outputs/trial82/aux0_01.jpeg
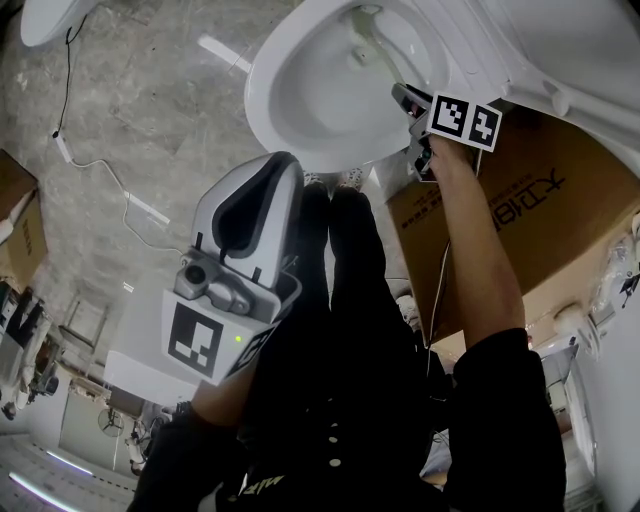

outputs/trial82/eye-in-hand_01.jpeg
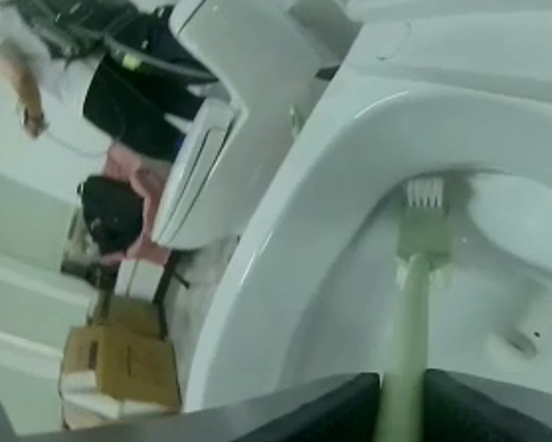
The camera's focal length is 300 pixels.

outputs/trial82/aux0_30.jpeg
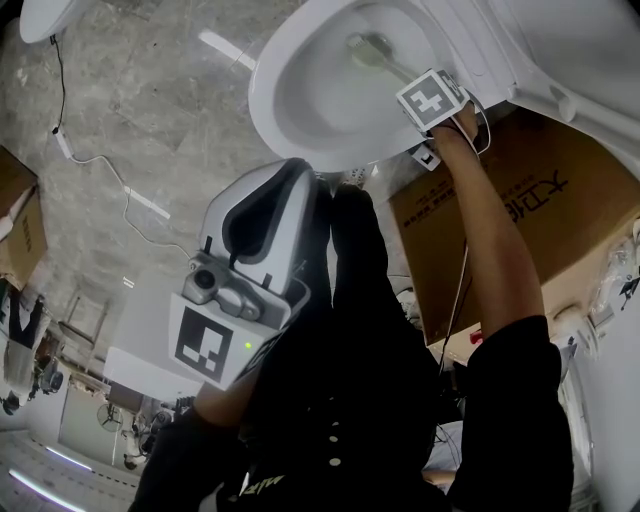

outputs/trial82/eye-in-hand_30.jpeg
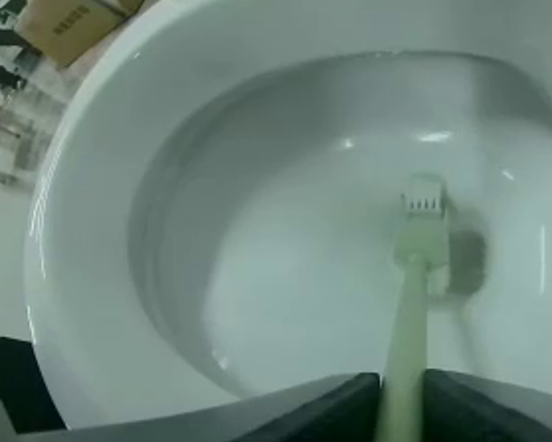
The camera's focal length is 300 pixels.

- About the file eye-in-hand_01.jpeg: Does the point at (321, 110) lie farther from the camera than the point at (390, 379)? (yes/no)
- yes
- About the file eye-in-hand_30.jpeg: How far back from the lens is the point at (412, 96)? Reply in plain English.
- Somewhere near 8.5 inches.
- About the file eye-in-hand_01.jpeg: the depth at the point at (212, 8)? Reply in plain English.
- About 23.3 inches from the camera.
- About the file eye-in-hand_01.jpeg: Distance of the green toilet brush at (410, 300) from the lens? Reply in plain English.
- Approximately 4.9 inches.
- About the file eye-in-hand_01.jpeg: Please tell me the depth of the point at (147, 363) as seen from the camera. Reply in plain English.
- Close to 68.1 inches.
